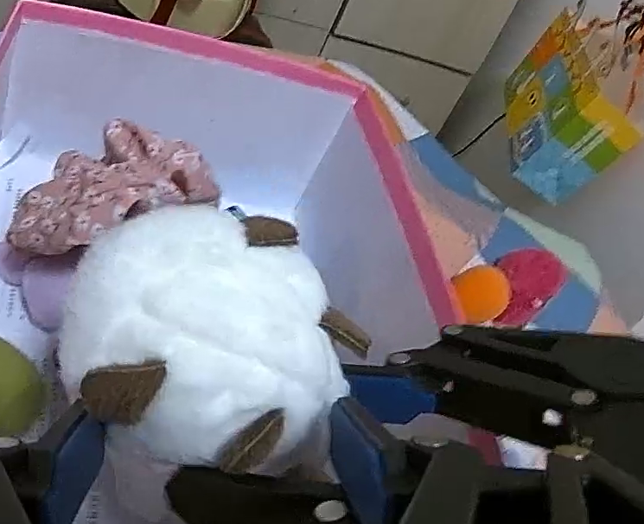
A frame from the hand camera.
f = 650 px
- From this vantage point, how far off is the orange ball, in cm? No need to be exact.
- Approx. 44 cm
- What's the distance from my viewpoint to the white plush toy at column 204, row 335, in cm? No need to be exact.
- Approx. 15 cm
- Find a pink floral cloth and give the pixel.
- column 109, row 201
